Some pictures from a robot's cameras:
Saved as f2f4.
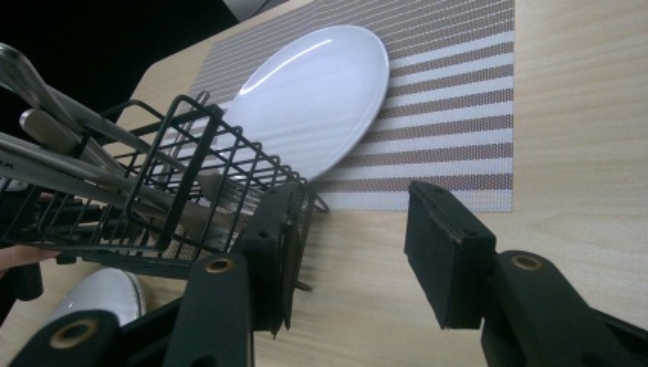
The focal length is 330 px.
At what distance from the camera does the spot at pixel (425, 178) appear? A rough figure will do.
24 cm, roughly.

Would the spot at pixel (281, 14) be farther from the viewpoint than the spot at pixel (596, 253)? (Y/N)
Y

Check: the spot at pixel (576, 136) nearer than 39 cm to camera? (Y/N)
Y

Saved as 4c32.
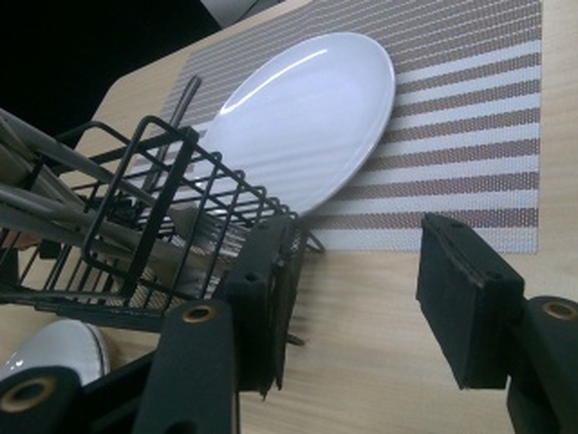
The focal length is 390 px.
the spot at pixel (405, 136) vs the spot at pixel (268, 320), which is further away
I'd go with the spot at pixel (405, 136).

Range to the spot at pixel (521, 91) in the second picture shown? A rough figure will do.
I'd estimate 23 cm.

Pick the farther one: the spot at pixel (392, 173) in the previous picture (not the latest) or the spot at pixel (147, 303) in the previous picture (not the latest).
the spot at pixel (147, 303) in the previous picture (not the latest)

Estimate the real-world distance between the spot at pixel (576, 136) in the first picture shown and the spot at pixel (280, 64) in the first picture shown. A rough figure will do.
It comes to 30 cm.

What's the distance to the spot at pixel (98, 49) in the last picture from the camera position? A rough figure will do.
About 141 cm from the camera.

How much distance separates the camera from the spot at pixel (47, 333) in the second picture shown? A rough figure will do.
Its depth is about 39 cm.

